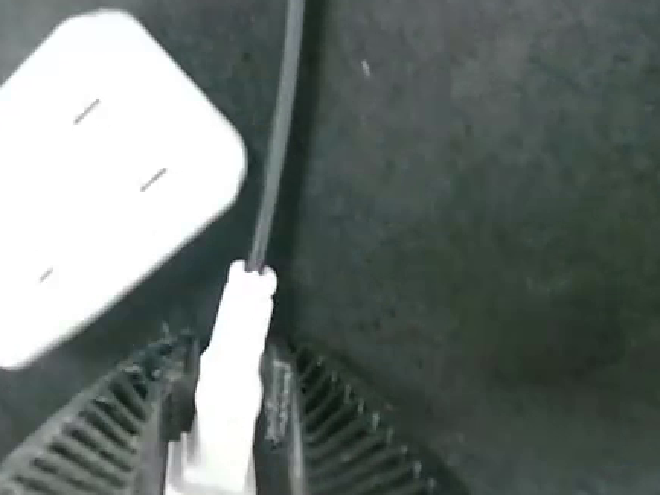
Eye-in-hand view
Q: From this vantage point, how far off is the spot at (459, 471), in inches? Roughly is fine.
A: 5 inches
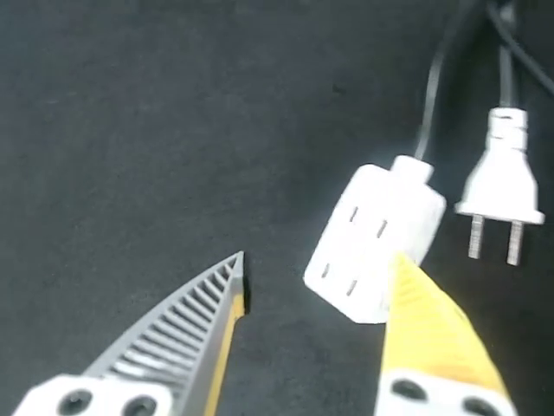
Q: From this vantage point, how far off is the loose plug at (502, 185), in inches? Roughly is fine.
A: 5 inches
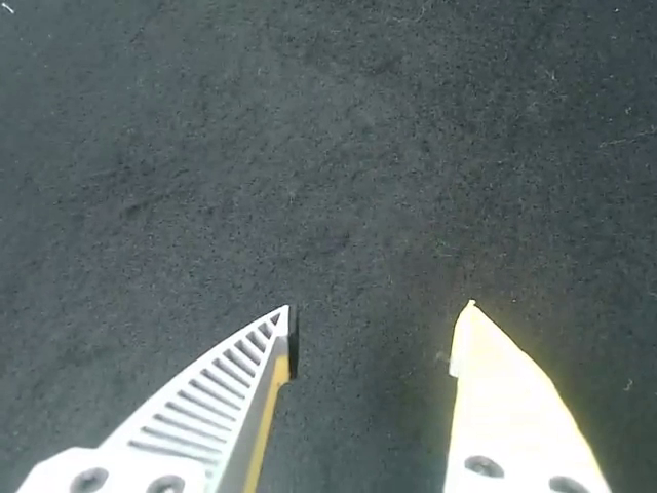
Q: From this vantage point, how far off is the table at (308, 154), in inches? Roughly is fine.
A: 8 inches
